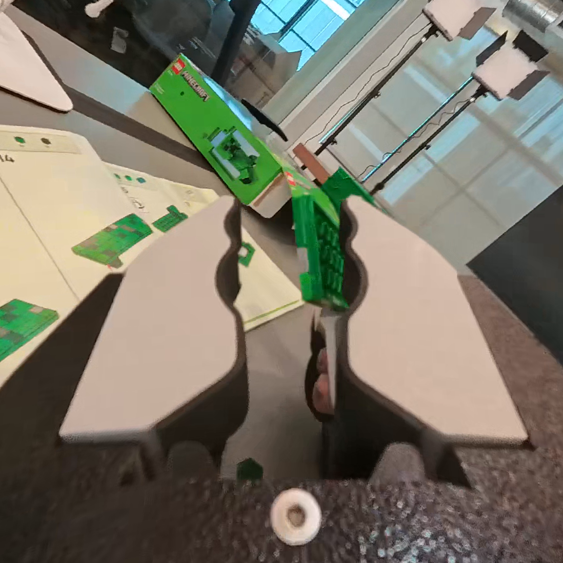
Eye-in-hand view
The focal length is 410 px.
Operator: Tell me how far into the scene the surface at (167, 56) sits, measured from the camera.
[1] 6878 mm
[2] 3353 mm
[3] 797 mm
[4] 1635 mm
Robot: [2] 3353 mm
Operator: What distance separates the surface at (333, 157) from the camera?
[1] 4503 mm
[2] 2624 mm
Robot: [1] 4503 mm
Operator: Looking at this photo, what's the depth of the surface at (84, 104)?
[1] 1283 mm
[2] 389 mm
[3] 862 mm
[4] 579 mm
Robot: [2] 389 mm
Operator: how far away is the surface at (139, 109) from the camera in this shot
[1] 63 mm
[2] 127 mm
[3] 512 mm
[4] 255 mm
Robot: [3] 512 mm
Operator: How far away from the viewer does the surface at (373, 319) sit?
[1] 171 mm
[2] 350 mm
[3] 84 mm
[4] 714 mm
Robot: [3] 84 mm
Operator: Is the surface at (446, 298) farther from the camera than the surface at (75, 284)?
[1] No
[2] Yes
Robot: [1] No
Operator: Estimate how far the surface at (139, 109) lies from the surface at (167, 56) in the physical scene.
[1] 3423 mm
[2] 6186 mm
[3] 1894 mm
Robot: [1] 3423 mm
